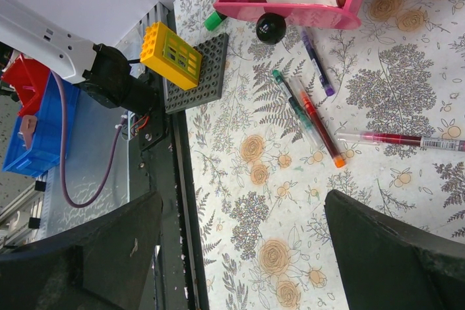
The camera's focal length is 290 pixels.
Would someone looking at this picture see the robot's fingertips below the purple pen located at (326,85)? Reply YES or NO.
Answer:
YES
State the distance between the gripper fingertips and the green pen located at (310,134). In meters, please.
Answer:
0.215 meters
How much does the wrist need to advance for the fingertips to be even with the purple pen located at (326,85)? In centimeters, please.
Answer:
21.2 centimeters
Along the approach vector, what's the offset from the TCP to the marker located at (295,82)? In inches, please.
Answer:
9.5 inches
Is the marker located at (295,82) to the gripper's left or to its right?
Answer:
Right
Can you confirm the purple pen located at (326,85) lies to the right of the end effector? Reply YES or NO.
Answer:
YES
